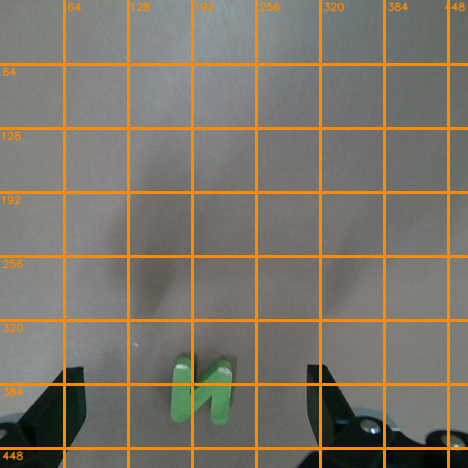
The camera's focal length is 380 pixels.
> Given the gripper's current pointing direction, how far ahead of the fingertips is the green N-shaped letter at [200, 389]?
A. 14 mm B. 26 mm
B
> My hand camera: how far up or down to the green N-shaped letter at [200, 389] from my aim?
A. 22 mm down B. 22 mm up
A
